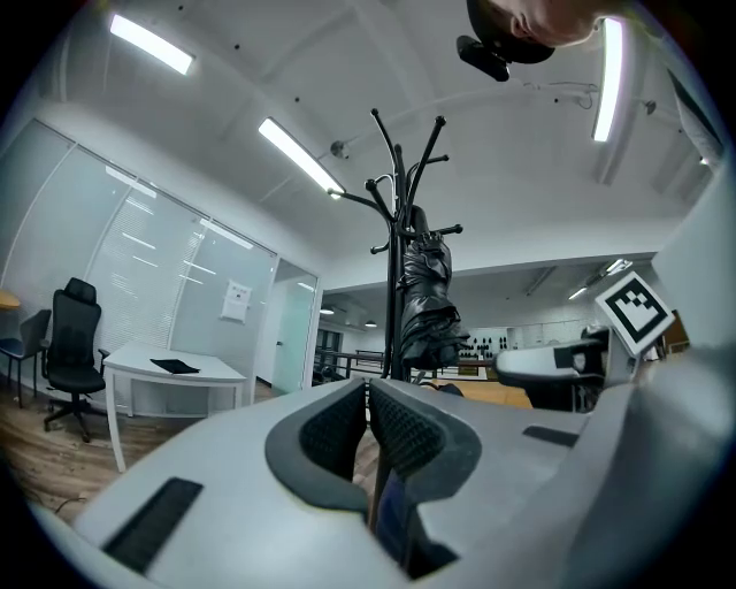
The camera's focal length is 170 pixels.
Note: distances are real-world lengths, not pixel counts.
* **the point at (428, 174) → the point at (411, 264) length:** 2.92 m
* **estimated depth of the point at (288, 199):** 2.60 m
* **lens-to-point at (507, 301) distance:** 4.82 m
